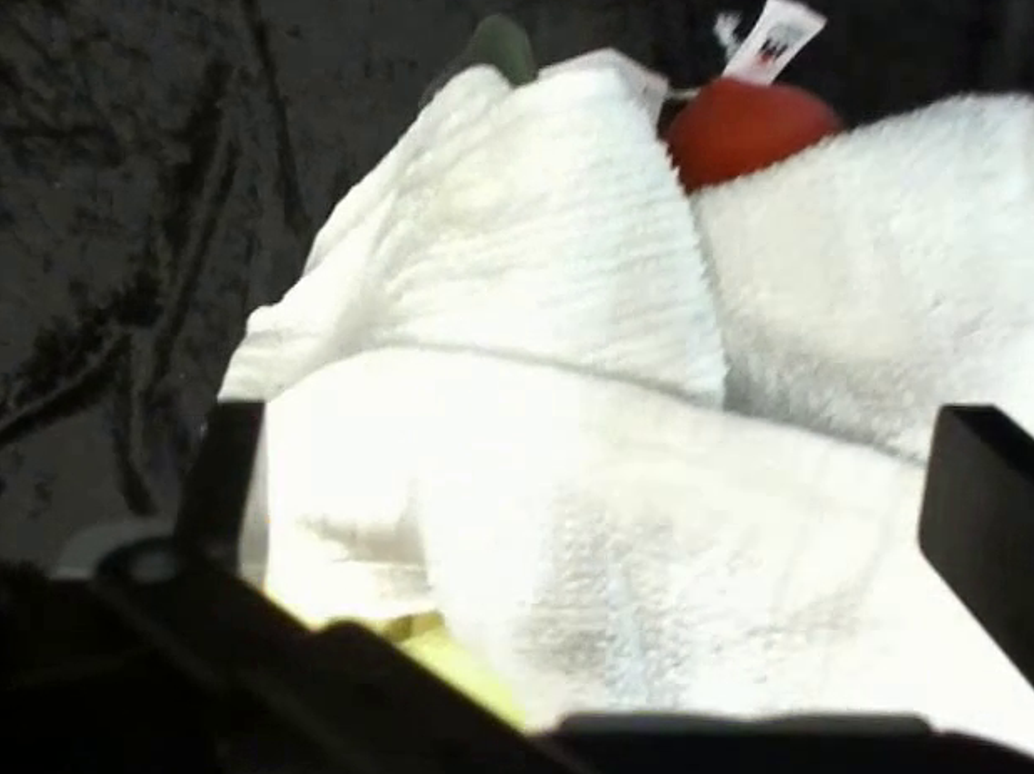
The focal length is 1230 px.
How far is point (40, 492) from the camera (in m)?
0.461
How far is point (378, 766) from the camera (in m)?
0.082
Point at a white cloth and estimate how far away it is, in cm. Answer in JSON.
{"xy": [606, 380], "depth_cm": 29.7}
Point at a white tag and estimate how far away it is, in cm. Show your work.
Location: (785, 29)
Edge pixels: (750, 81), (801, 5)
Span in pixels = √((801 - 750)² + (81 - 5)²) = 92 px
True span ≈ 2.6 cm
Distance = focal length · true span / span in pixels = 1230 · 2.6 / 92 = 34.8 cm
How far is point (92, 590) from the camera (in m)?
0.113
